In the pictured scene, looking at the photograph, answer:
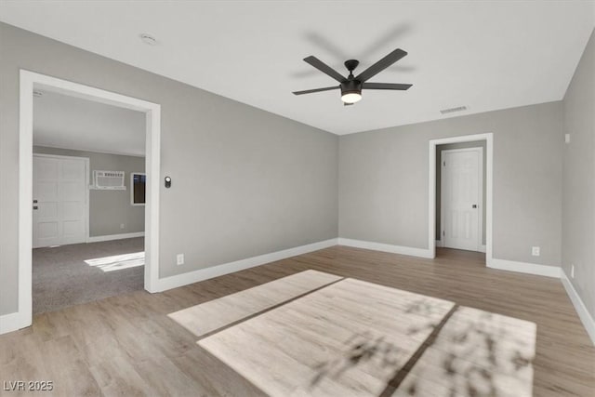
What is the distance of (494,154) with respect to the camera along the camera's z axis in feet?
15.0

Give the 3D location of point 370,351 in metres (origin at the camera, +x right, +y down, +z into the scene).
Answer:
(0.56, 1.17, 2.06)

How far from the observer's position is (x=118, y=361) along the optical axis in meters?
1.95

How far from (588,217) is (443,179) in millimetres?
3930

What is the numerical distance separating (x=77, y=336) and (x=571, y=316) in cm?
464

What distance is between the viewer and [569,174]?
3.41 meters

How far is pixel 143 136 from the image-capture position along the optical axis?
19.5ft

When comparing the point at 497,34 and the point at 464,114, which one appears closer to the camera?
the point at 497,34

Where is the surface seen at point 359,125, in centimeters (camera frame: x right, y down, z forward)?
(130, -153, 568)

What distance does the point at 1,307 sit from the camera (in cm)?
230

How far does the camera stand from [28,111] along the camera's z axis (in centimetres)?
244

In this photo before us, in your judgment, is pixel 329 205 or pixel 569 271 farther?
pixel 329 205

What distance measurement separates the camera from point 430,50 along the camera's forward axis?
2.71 meters

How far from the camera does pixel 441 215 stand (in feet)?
20.7

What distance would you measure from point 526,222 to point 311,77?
4.06 m

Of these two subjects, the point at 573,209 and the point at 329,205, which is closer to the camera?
the point at 573,209

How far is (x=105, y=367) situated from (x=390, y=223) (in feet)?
16.9

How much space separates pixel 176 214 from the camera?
3500mm

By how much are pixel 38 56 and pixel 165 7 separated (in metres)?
1.41

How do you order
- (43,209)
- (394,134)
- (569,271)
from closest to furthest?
1. (569,271)
2. (394,134)
3. (43,209)

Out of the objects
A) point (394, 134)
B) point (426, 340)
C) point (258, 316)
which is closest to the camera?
point (426, 340)

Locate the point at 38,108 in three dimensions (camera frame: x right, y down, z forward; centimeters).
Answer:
(-405, -141, 421)

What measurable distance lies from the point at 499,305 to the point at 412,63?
2.85m
